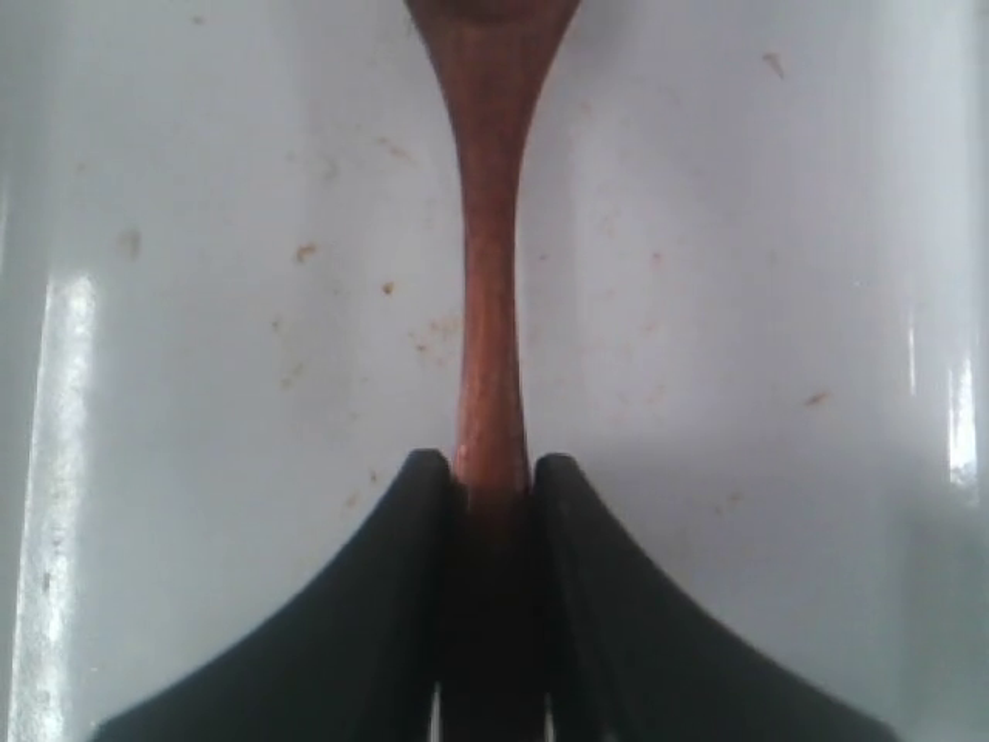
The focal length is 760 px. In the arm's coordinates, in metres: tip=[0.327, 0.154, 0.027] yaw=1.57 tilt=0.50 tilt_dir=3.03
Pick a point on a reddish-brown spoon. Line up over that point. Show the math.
Reddish-brown spoon: pixel (492, 309)
Where the gripper would land: (489, 539)
Error right in the picture ~ -0.002 m
Error up in the picture ~ 0.034 m
Picture right, in the arm's axes = (cos(yaw), sin(yaw)) = (cos(1.57), sin(1.57)) = (0.001, 1.000)
Picture up, in the arm's axes = (-sin(yaw), cos(yaw)) = (-1.000, 0.001)
Move = error right * picture right + error up * picture up = -0.002 * (0.001, 1.000) + 0.034 * (-1.000, 0.001) = (-0.034, -0.002) m
Target = tip + move = (0.327, 0.154) + (-0.034, -0.002) = (0.293, 0.152) m
Distance to move = sqrt((-0.034)**2 + (-0.002)**2) = 0.034 m
Lined up before moving (within 0.02 m)? 0.034 >= 0.02, so no
